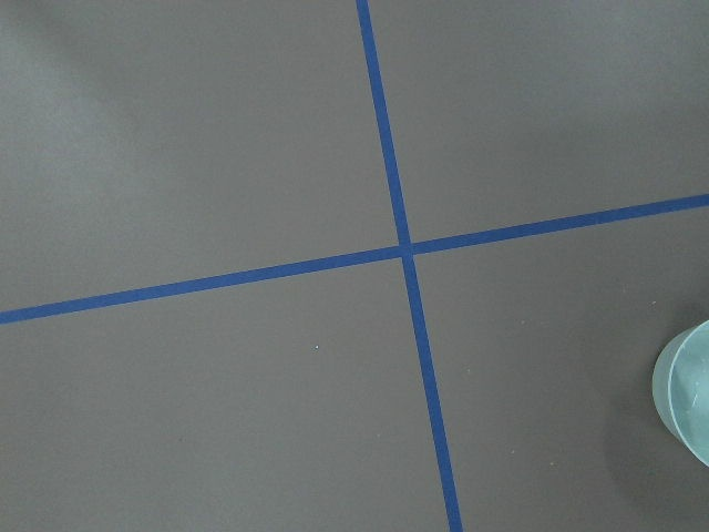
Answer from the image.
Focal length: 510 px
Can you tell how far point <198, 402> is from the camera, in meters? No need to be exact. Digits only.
0.43
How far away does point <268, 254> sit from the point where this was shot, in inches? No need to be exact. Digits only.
17
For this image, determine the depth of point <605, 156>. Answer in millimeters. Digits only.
437
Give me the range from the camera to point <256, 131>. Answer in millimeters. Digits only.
451
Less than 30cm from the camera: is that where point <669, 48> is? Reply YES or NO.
NO
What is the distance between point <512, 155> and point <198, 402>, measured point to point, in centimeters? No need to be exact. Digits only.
34
